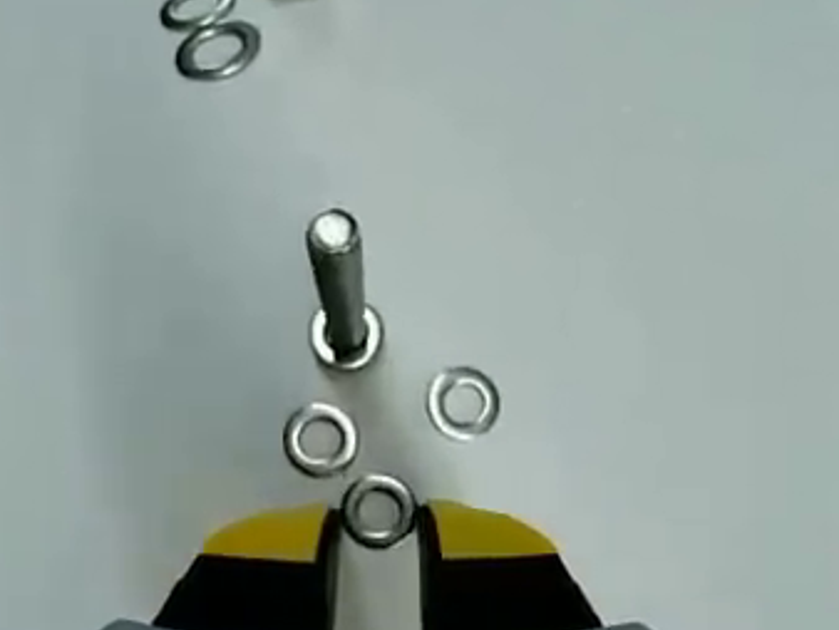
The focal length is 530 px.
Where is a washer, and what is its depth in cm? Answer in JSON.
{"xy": [318, 412], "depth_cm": 13.6}
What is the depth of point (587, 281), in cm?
15.0
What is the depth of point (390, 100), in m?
0.182
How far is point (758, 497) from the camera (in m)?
0.117
